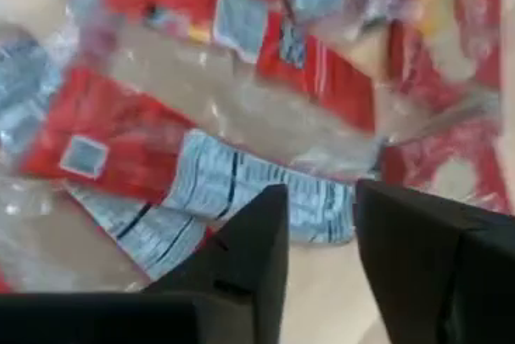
> If the camera turned toward the barcode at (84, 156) and badly overshot, from which edge of the view would the barcode leave, right or left? Return JSON.
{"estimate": "right"}
> Taking min over x of the image's centre point and the barcode, which would be picked, the centre or the object? Return JSON.
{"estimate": "the object"}
